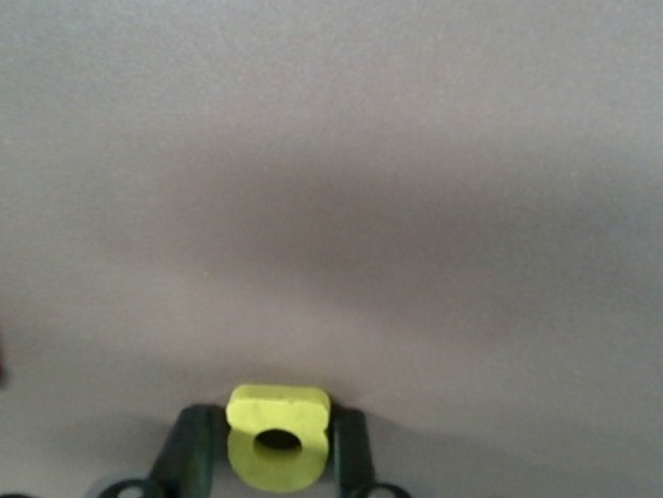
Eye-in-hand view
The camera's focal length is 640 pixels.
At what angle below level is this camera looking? 74°
